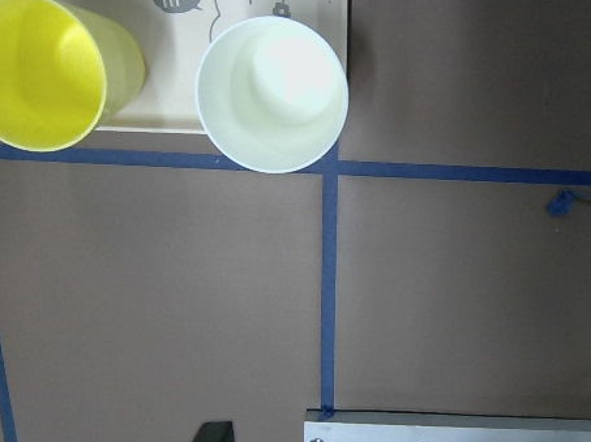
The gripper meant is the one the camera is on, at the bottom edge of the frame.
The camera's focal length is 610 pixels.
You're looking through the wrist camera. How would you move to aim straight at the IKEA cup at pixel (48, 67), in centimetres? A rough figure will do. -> 21 cm left and 12 cm up
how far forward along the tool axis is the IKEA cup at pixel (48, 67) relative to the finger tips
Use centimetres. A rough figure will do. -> about 20 cm
